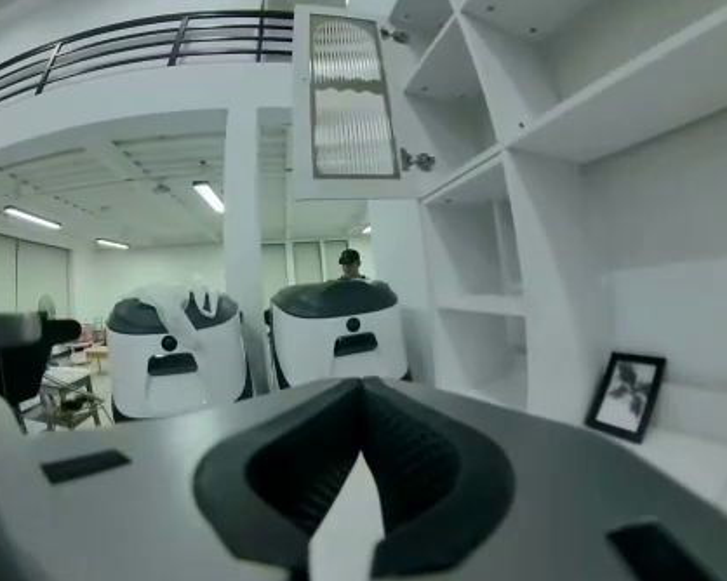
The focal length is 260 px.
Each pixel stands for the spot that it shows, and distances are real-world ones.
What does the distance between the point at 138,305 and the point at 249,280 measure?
33.62 inches

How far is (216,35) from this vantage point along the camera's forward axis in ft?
4.999

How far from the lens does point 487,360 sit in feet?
2.147

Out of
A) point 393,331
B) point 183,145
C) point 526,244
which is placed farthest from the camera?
point 183,145

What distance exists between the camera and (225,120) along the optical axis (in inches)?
63.27

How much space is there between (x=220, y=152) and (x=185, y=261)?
2.737 meters

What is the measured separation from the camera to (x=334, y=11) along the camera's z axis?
52.6 cm

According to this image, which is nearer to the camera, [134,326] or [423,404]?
[423,404]

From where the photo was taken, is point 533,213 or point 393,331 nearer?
point 533,213

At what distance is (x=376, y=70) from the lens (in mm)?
568

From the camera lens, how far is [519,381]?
1.979ft

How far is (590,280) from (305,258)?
4.561m

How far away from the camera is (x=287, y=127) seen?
1.996 meters

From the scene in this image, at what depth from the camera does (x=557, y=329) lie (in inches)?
14.58

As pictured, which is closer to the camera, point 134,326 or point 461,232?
point 461,232

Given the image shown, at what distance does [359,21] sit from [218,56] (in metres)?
2.043

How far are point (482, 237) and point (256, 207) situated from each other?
144.6 cm

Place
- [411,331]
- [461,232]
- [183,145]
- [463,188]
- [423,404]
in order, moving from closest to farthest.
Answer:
[423,404] → [463,188] → [461,232] → [411,331] → [183,145]

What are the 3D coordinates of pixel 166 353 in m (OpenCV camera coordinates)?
(-0.661, 0.236, 0.768)

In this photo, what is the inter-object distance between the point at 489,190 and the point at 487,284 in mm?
253

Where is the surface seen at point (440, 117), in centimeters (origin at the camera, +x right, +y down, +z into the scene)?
(22.3, -47.9, 62.0)

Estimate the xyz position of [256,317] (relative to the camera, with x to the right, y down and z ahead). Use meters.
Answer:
(-0.671, 0.182, 1.598)

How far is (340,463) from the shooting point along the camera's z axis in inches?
3.94
